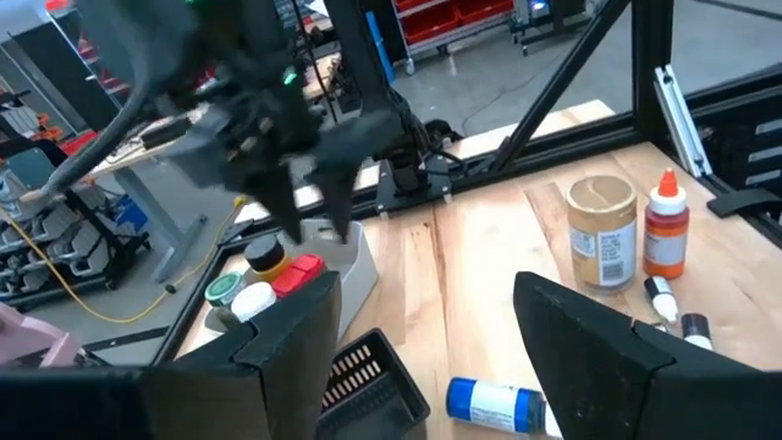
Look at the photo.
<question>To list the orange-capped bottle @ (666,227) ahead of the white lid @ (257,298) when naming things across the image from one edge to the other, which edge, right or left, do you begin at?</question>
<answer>Right</answer>
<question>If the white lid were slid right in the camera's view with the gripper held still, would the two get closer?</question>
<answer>Yes</answer>
